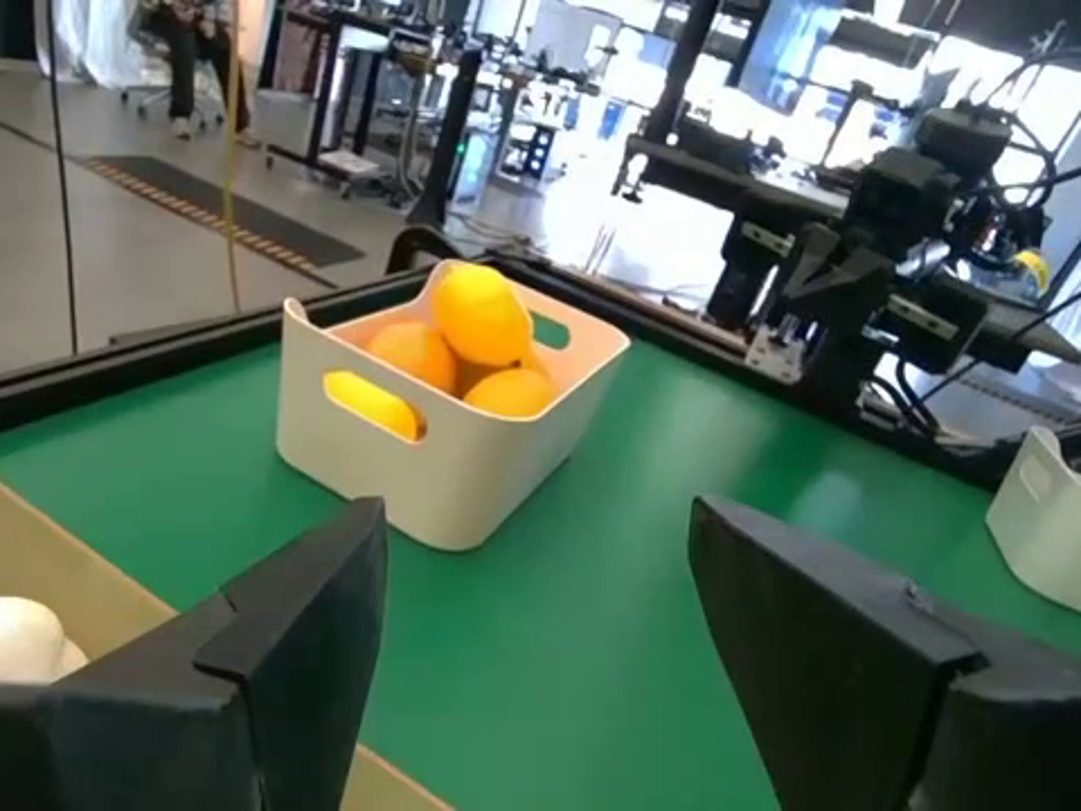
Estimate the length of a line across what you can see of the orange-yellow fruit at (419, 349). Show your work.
Actual size ≈ 4.7 cm
Edges: (381, 331), (456, 368)
Apparent size = √((456 − 381)² + (368 − 331)²) = 84 px
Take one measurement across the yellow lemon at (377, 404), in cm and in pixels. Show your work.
Actual size ≈ 5.0 cm
Edges: (325, 376), (418, 427)
Apparent size = √((418 − 325)² + (427 − 376)²) = 106 px
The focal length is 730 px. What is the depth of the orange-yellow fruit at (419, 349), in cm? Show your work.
Distance = focal length × actual size ÷ apparent size = 730 × 4.7 ÷ 84 = 40.8 cm
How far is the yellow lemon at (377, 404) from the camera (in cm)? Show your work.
Distance = focal length × actual size ÷ apparent size = 730 × 5.0 ÷ 106 = 34.4 cm
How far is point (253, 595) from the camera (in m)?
0.074
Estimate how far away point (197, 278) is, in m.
2.629
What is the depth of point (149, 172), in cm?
355.3
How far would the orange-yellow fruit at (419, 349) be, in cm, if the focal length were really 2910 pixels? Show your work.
Distance = focal length × actual size ÷ apparent size = 2910 × 4.7 ÷ 84 = 162.8 cm
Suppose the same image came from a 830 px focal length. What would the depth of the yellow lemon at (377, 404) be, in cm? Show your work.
Distance = focal length × actual size ÷ apparent size = 830 × 5.0 ÷ 106 = 39.2 cm
